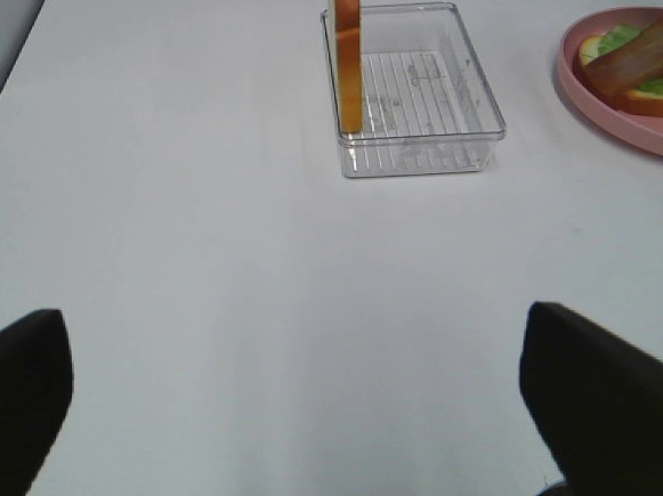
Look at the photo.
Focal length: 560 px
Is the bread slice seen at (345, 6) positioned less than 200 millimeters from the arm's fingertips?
no
